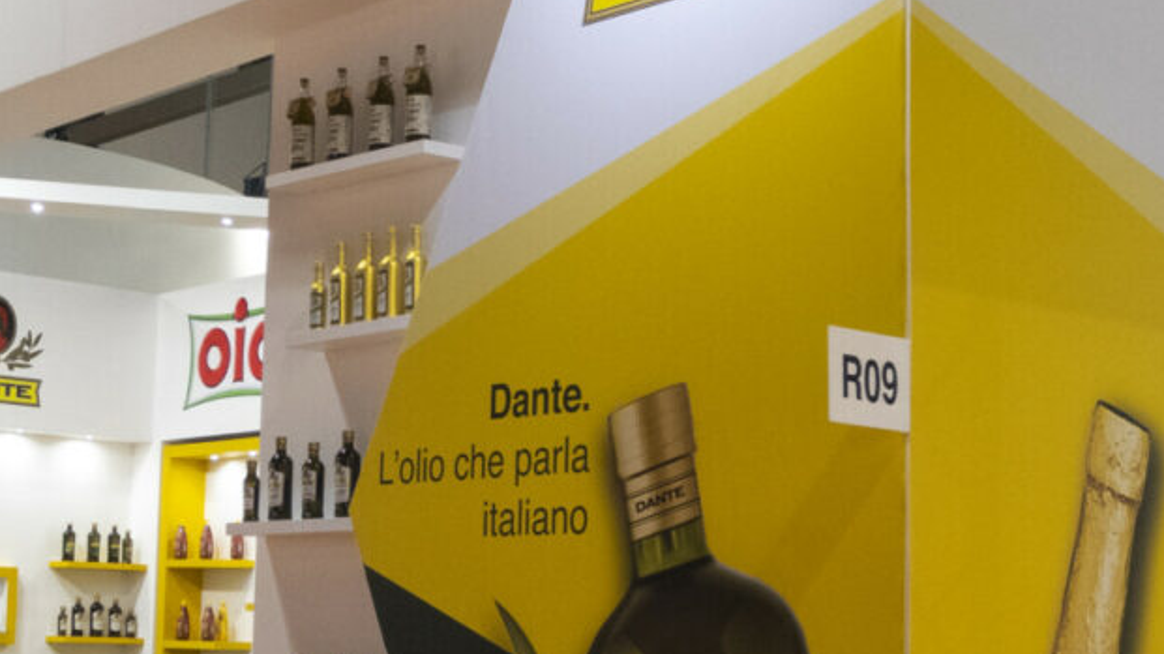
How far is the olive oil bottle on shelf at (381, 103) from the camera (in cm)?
488.7
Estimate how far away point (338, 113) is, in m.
4.992
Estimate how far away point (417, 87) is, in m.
4.797
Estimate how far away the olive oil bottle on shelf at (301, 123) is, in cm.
517.2
